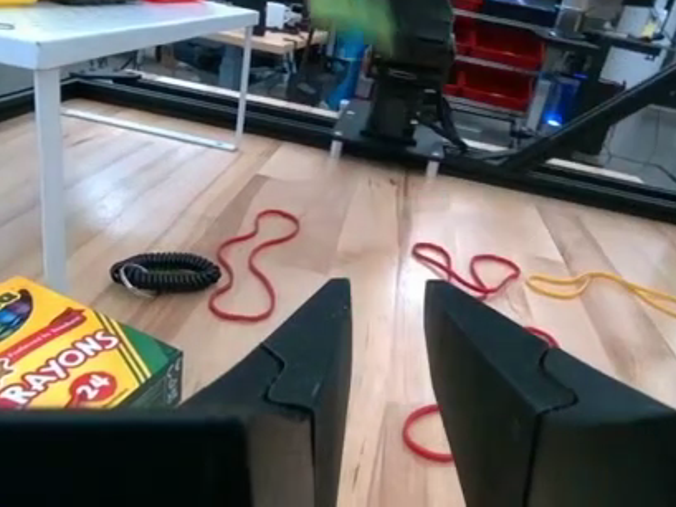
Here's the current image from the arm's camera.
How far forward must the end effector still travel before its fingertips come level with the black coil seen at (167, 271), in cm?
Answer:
18 cm
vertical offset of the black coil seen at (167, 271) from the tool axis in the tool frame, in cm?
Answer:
8 cm down
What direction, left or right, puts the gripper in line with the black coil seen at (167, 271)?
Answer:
left
